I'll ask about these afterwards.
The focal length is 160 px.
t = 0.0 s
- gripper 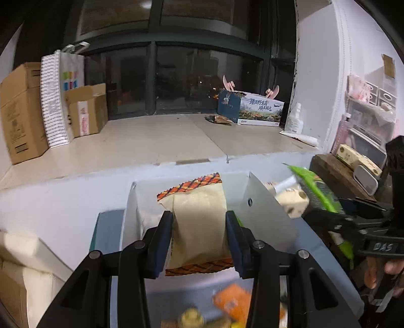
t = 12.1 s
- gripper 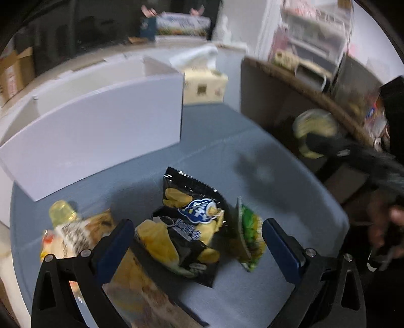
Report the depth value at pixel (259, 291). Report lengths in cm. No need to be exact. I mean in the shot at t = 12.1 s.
13 cm
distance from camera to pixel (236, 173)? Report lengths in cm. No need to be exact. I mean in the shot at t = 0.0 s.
37 cm
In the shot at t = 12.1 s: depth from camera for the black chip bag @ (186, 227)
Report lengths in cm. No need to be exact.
13 cm
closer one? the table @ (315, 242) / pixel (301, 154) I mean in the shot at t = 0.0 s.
the table @ (315, 242)
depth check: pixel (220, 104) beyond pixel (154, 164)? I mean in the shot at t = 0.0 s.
yes
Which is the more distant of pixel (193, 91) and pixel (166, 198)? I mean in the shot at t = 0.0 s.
pixel (193, 91)
